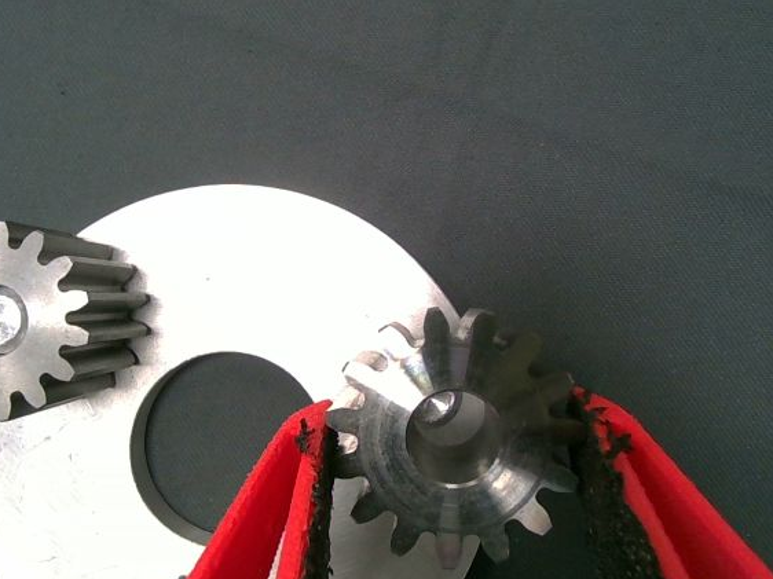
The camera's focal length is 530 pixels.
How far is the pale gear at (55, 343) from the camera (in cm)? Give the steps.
Physical span ≈ 3.8 cm
Endpoints: (55, 233), (55, 405)
Span in pixels = 405 − 233 = 172 px
Distance from the camera = focal length × physical span ÷ span in pixels = 530 × 3.8 ÷ 172 = 11.7 cm
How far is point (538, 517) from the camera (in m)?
0.086
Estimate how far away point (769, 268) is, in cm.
15.0
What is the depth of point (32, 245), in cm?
11.3
